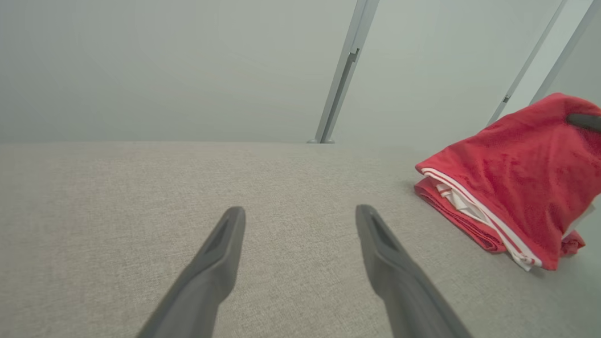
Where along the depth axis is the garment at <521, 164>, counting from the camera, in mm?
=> 322 mm.
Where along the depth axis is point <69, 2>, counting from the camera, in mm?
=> 423 mm.
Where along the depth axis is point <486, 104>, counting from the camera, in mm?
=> 1126 mm.
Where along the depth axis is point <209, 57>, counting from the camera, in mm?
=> 570 mm.
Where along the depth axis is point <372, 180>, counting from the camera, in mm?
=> 373 mm.
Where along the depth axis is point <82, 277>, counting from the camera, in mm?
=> 158 mm.
